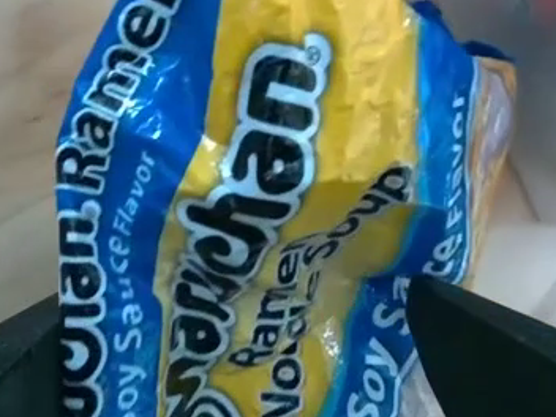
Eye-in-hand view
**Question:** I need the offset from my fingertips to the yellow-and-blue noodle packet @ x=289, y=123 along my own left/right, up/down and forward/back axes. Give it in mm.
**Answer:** right: 0, up: 42, back: 27

